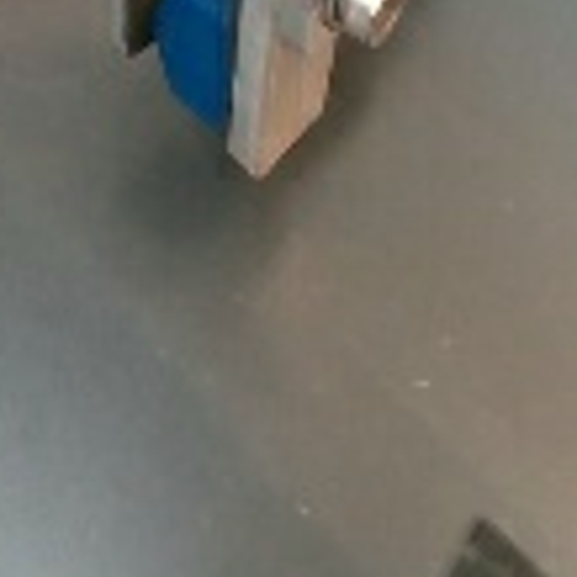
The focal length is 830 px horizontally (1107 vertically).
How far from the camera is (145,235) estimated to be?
0.493ft

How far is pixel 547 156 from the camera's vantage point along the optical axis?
17.3cm

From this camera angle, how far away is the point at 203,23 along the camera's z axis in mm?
142

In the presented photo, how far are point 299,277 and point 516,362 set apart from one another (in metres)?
0.038

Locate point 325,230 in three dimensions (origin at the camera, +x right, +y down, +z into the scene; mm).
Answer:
(6, -8, 157)

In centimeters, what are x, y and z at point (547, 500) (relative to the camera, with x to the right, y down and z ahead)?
(4.0, 2.5, 14.0)

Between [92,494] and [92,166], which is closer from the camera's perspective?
[92,494]

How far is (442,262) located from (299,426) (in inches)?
1.50

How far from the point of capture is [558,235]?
164mm

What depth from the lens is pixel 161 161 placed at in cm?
15.9

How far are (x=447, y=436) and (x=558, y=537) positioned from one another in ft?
0.064

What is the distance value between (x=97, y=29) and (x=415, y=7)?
0.230 ft

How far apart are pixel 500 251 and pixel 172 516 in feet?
0.237

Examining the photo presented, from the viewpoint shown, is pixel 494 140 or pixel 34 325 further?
pixel 494 140

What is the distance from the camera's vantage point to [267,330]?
0.477 feet

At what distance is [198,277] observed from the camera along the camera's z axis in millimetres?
148

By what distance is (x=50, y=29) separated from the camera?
0.170m

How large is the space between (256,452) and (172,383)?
16 millimetres

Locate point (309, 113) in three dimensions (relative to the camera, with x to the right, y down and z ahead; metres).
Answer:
(0.003, -0.023, 0.148)

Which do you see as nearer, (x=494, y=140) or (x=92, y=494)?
(x=92, y=494)

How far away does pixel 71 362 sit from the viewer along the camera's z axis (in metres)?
0.137
